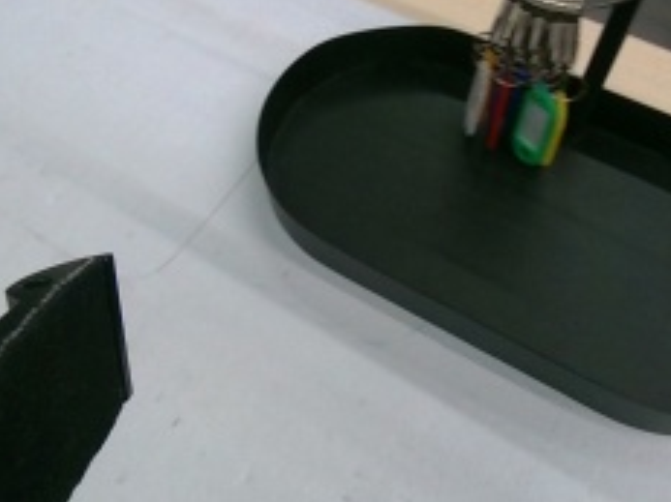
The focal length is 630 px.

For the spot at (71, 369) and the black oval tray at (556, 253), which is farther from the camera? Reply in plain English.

The black oval tray at (556, 253) is more distant.

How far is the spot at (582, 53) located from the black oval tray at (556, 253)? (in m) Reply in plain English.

My estimate is 0.155 m.

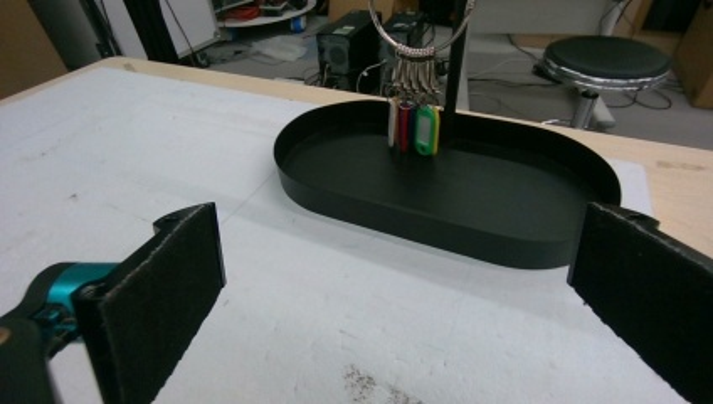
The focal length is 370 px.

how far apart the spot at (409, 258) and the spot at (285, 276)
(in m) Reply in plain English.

~0.094 m

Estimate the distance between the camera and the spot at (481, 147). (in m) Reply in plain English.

It's 0.375 m away.

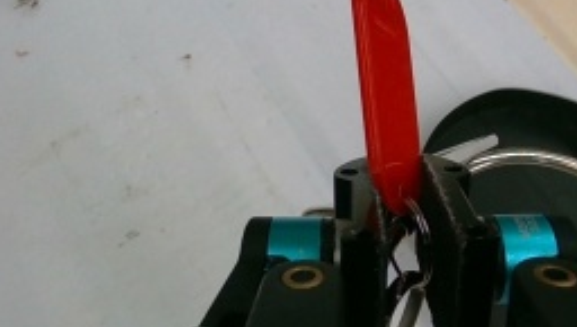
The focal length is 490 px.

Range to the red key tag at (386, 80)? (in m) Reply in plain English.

That's 0.116 m.

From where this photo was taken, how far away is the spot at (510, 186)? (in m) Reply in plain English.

0.330 m.

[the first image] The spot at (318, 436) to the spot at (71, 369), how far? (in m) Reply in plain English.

Around 0.220 m, point to point.

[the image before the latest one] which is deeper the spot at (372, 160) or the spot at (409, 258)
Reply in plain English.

The spot at (372, 160) is the more distant one.

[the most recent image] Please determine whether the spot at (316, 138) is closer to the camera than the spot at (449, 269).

Nope

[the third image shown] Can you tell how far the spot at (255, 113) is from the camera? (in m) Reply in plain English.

0.379 m, roughly.

